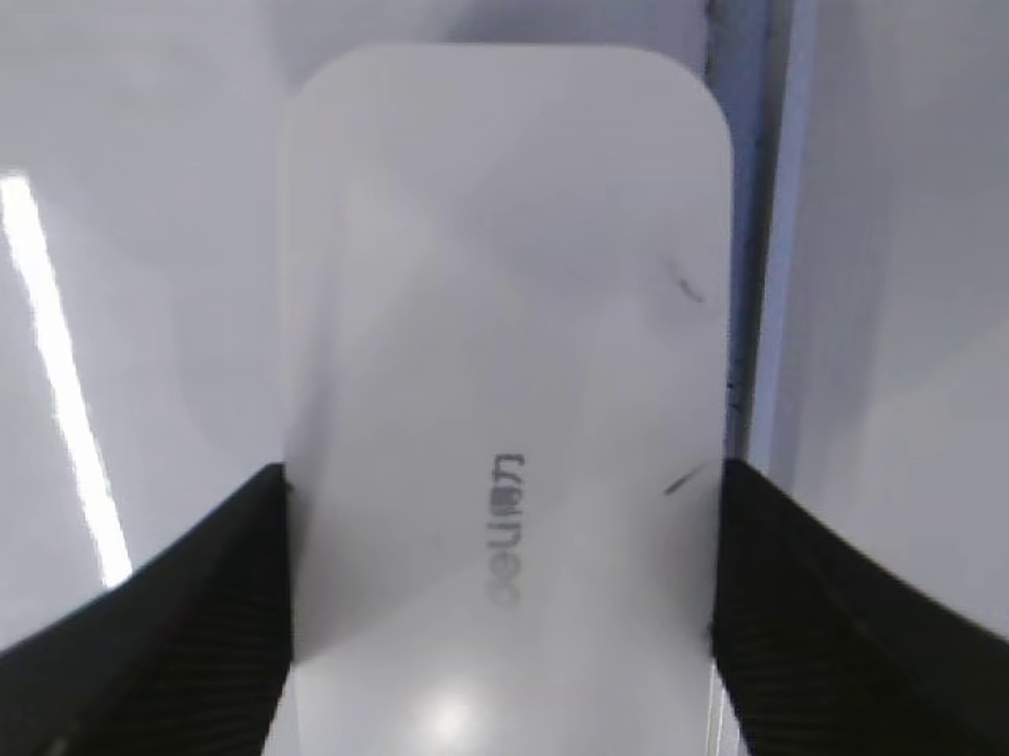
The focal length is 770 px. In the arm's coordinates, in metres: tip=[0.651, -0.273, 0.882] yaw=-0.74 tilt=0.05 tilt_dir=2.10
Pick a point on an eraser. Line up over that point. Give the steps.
Eraser: at (505, 254)
Spot straight below the gripper: (500, 511)
Error right in the image ≈ 0.001 m
Error up in the image ≈ 0.043 m
Image right, in the arm's axes = (cos(yaw), sin(yaw)) = (cos(-0.74), sin(-0.74)) = (0.738, -0.674)
Image up, in the arm's axes = (-sin(yaw), cos(yaw)) = (0.674, 0.738)
Move = error right × image right + error up × image up = 0.001 × (0.738, -0.674) + 0.043 × (0.674, 0.738) = (0.030, 0.031) m
Target = tip + move = (0.651, -0.273) + (0.030, 0.031) = (0.681, -0.242) m
Distance to move = √(0.030² + 0.031²) = 0.043 m
Lined up already (within 0.02 m)? 0.043 ≥ 0.02, so no
